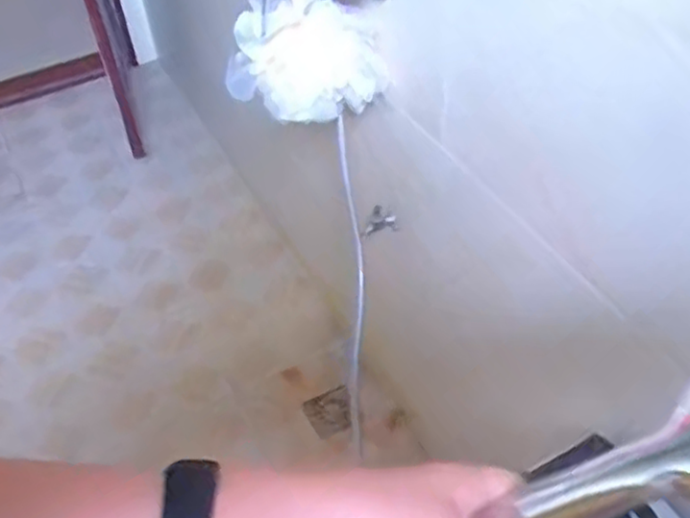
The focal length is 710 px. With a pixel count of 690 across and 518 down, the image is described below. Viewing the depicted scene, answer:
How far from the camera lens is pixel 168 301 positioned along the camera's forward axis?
187.5cm

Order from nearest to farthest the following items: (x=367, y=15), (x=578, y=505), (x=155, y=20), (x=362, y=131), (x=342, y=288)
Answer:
1. (x=578, y=505)
2. (x=367, y=15)
3. (x=362, y=131)
4. (x=342, y=288)
5. (x=155, y=20)

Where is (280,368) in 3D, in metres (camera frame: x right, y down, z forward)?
(-0.158, 0.266, 1.715)

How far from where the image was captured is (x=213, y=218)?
7.009 feet

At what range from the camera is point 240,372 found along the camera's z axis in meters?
1.732

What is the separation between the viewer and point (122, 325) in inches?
73.93

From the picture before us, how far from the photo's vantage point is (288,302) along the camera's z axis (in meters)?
1.796

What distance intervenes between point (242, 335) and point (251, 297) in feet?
0.352

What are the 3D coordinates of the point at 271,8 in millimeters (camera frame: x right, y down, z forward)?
(-97, -332, 929)

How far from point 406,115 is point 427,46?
13.6 centimetres

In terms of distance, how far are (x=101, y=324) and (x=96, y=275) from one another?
172 mm

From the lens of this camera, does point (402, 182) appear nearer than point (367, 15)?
No

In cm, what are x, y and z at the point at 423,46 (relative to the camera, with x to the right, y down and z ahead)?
(10.2, -27.7, 92.0)

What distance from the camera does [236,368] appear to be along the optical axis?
173.7cm

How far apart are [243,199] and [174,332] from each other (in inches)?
20.50

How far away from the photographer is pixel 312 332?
173.4 centimetres

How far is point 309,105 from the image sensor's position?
932 millimetres

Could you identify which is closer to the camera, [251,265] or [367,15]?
[367,15]

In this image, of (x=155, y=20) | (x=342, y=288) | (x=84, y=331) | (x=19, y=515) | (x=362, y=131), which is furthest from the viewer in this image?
(x=155, y=20)

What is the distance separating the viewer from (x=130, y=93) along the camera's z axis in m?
2.617

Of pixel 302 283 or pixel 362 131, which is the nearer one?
pixel 362 131

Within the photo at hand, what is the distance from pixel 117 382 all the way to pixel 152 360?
0.323ft

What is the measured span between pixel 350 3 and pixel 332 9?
24 mm
